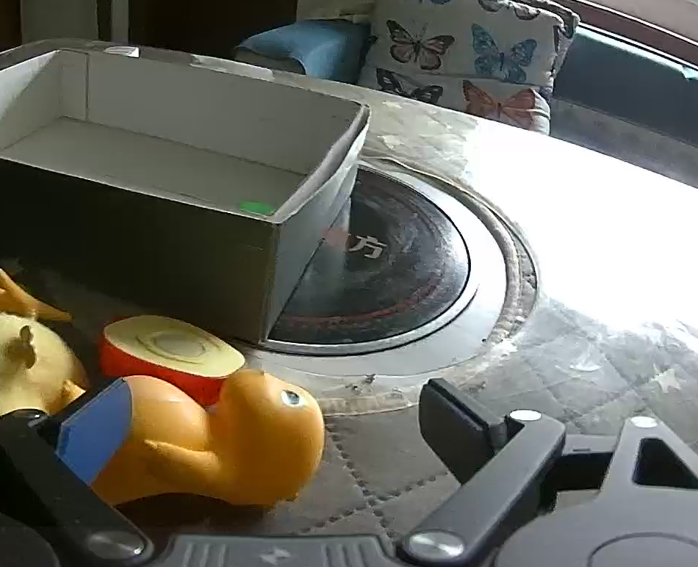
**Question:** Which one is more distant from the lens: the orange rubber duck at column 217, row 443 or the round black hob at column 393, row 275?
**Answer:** The round black hob

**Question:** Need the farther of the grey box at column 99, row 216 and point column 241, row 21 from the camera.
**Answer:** Point column 241, row 21

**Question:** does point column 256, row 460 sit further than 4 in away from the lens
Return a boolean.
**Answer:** True

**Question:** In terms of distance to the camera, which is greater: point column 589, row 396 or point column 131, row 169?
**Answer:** Point column 131, row 169

